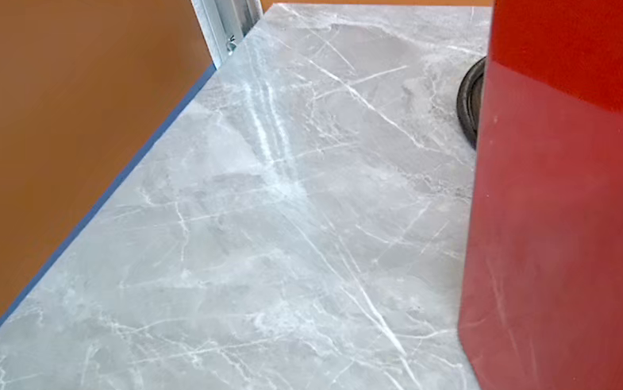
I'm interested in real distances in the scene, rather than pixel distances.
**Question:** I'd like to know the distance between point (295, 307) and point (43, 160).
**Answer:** The real-world distance between point (295, 307) and point (43, 160) is approximately 19.6 cm.

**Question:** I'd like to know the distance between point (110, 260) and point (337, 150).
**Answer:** The real-world distance between point (110, 260) and point (337, 150) is approximately 13.0 cm.

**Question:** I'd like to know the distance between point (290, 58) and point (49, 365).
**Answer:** The real-world distance between point (290, 58) and point (49, 365) is approximately 24.4 cm.

